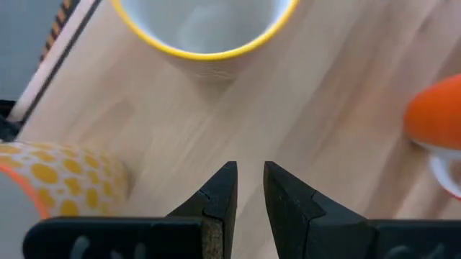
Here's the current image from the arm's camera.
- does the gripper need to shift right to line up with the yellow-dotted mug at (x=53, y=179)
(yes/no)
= No.
